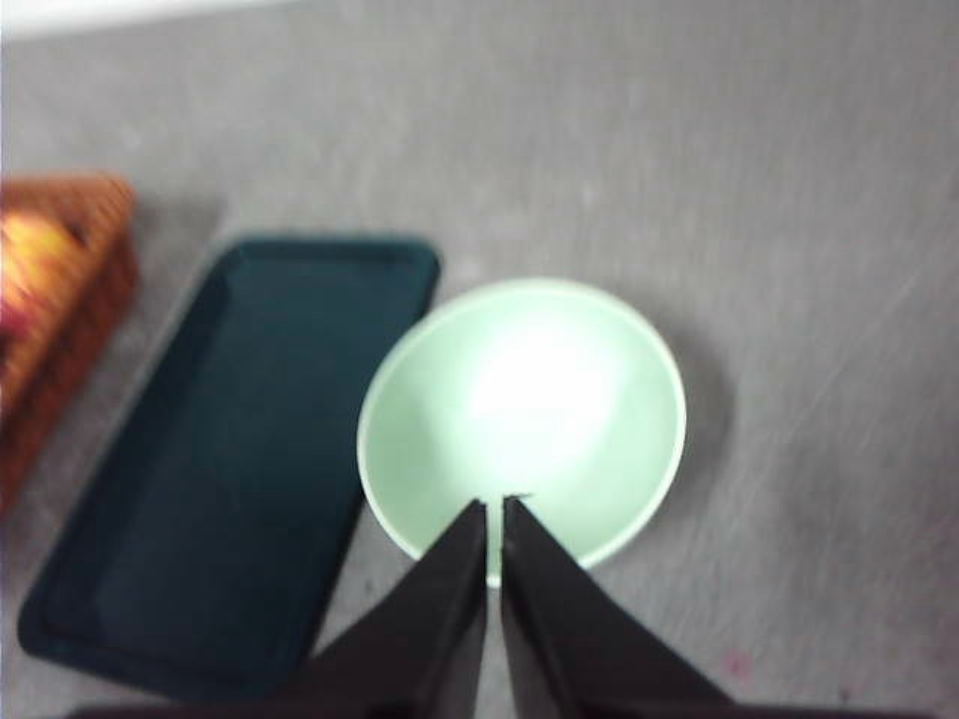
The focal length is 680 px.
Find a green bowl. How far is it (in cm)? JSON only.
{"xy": [534, 388], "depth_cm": 34.1}
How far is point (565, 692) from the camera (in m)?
0.068
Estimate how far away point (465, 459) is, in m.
0.337
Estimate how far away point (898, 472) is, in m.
0.281
